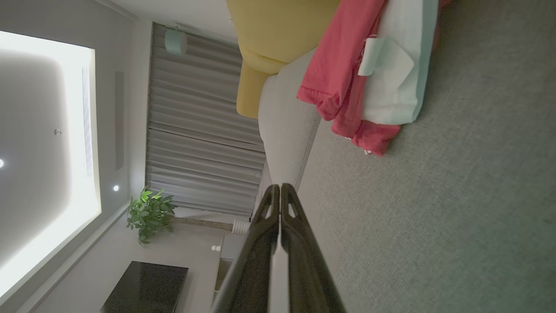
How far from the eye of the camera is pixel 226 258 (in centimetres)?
276.4

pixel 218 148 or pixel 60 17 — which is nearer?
pixel 60 17

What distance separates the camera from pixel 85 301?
2.208 metres

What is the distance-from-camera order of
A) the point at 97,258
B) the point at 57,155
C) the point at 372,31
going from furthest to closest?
the point at 97,258 > the point at 57,155 > the point at 372,31

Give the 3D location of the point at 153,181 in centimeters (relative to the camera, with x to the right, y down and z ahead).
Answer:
(-227.9, 12.9, 387.9)

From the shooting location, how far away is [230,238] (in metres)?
3.125

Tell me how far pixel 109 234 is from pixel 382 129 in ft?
13.185

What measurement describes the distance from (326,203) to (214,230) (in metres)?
3.607

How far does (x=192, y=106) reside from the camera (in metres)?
3.505

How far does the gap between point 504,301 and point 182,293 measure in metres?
3.074

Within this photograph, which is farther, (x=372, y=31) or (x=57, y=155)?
(x=57, y=155)

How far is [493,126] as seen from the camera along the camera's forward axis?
111 millimetres

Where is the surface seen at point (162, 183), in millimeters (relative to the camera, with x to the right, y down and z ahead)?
(-2130, 170, 3916)

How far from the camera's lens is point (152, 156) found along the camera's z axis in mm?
3718

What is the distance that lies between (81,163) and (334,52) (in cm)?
355.0

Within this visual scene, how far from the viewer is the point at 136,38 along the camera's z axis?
3.030 m

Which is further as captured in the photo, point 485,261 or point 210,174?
point 210,174

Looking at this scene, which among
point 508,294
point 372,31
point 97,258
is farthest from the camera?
point 97,258

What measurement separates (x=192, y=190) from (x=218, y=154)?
882 millimetres

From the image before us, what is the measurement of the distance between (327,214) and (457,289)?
15.8 cm

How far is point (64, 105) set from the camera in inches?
88.38

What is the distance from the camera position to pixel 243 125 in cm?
369.8

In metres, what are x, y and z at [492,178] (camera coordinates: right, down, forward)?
(0.112, 0.002, 0.108)
